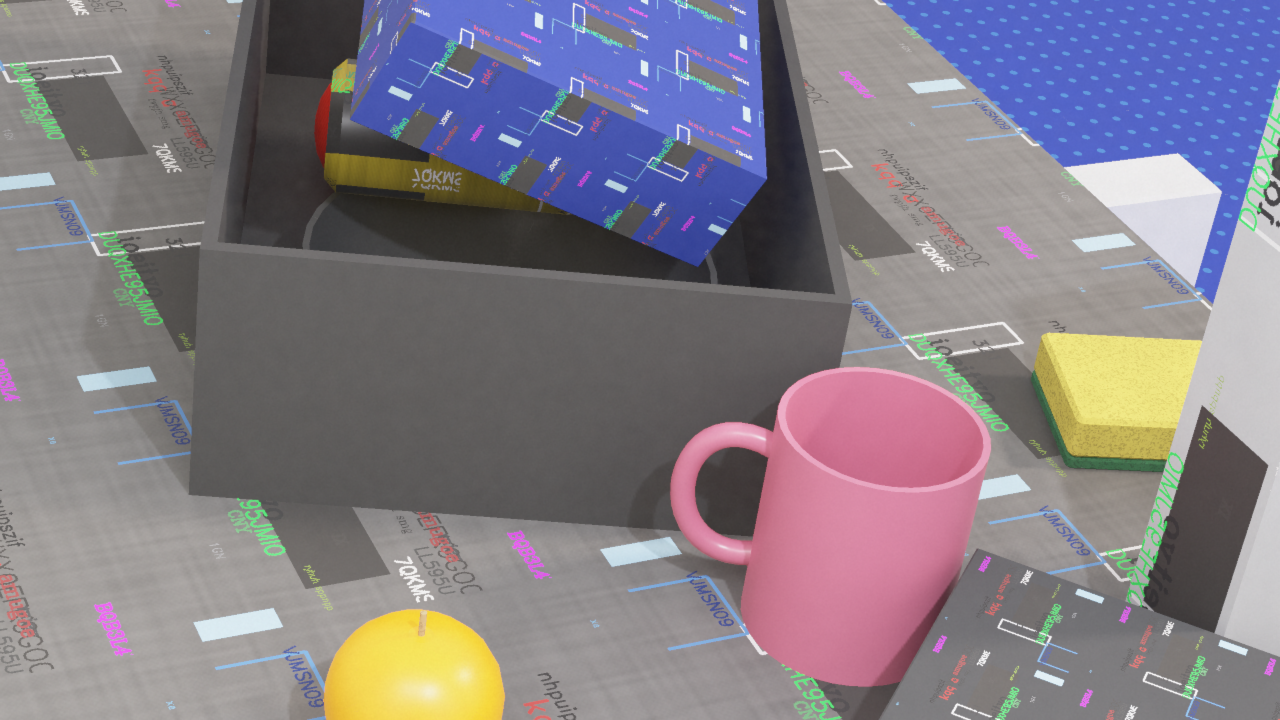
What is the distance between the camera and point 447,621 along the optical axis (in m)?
0.952

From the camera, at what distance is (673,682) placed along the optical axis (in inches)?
40.57

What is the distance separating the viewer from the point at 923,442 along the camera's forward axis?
1.068 m

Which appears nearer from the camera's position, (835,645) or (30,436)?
(835,645)

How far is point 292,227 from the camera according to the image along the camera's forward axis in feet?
4.174

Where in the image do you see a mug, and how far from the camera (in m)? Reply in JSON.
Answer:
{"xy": [844, 537], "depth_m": 1.005}

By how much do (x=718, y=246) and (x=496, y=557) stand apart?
28.4 cm

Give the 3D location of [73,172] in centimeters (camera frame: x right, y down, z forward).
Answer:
(-28.0, -9.3, 129.4)

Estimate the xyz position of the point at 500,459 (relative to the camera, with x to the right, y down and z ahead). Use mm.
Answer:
(-58, 41, 1088)

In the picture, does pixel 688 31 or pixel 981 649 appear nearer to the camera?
pixel 981 649

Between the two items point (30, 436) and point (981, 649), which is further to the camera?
point (30, 436)

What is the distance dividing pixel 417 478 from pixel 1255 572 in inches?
13.44

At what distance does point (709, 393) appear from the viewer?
1.075 m

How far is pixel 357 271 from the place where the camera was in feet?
3.392

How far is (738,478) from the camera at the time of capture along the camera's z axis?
110.0cm

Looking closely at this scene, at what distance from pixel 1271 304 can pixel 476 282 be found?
307 mm

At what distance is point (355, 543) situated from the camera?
107.8 centimetres

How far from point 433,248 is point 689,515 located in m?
0.245
